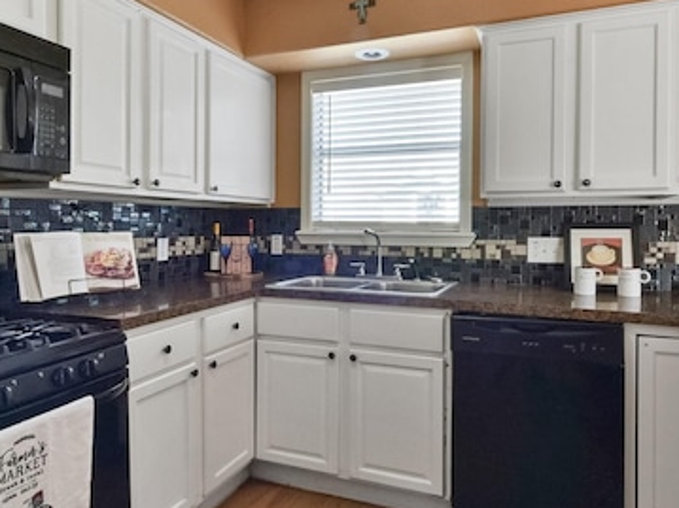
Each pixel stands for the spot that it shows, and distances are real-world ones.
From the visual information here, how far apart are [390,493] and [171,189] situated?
1670 mm

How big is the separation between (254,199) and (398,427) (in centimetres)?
147

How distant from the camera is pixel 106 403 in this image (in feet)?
4.89

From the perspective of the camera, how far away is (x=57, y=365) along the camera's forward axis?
133 centimetres

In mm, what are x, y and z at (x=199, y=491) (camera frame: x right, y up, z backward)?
(-539, -926, -1996)

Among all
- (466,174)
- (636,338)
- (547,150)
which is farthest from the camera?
(466,174)

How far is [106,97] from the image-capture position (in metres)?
1.88

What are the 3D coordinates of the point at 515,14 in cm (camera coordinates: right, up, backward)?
(79, 108, -202)

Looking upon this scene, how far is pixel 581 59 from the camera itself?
195 cm

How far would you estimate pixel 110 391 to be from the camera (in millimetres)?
1501

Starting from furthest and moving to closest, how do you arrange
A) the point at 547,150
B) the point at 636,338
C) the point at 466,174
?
the point at 466,174, the point at 547,150, the point at 636,338

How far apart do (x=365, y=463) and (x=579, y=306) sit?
1.12 meters

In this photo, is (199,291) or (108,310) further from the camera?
(199,291)

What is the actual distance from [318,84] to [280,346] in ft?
5.07

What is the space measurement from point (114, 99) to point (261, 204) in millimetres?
1132

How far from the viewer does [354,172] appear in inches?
109

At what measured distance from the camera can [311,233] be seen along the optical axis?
2.84m

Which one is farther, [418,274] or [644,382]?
[418,274]

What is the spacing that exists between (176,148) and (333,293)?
38.7 inches

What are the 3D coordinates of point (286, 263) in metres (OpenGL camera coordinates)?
(-0.31, -0.05, -2.95)

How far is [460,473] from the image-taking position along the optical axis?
1.95 metres

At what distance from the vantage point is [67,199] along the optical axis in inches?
82.9
